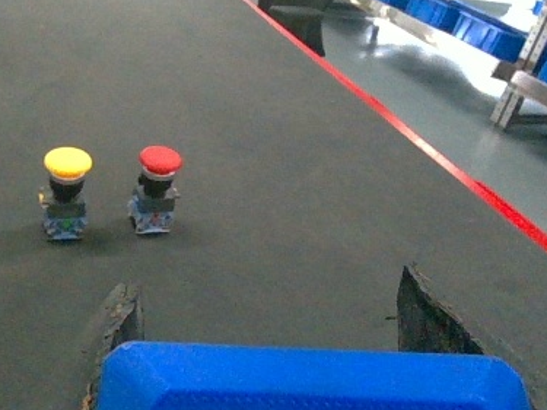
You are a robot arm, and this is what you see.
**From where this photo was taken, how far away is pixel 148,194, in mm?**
522 millimetres

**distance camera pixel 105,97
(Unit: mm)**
777 millimetres

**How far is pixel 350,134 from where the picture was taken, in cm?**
85.9 centimetres

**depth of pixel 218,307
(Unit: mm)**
486 millimetres

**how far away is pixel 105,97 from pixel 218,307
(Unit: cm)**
41.2 centimetres

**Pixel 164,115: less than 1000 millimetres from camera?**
yes

